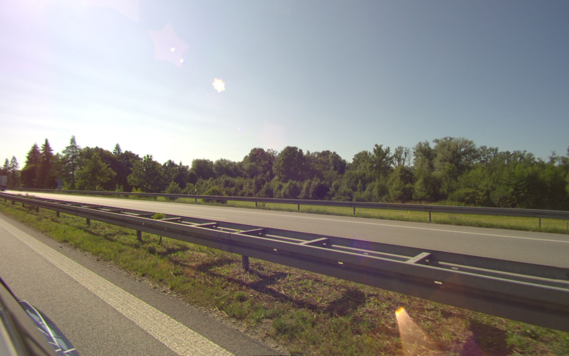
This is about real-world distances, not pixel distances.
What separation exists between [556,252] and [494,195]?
112 feet

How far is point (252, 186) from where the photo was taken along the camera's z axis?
250 ft

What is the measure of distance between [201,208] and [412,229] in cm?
1484

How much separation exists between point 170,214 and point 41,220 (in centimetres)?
539

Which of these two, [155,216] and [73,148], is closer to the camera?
[155,216]

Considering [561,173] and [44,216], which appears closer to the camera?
[44,216]

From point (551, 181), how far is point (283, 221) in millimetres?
36366

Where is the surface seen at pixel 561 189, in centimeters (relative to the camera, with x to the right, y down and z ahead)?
(3029, 131, 3187)

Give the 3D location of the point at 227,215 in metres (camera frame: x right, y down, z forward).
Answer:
(-2.76, 1.98, 15.50)

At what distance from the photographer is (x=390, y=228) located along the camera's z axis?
11.0 metres

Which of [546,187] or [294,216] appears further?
[546,187]

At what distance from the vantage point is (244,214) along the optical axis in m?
16.5

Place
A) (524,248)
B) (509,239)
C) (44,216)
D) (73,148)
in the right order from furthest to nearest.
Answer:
(73,148) → (44,216) → (509,239) → (524,248)

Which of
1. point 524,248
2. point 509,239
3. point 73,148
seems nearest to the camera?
point 524,248

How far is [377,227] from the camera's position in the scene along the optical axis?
1096 centimetres

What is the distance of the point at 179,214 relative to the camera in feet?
52.0

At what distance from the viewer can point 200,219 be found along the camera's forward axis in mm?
12869

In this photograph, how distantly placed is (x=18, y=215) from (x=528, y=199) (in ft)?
141

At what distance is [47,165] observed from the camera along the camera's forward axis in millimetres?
78984

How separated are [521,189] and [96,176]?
63.3 metres

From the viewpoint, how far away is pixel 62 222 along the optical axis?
10.9 m

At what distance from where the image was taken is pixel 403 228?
10857mm

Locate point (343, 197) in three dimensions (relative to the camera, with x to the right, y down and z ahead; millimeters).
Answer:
(11193, 3402, 51822)
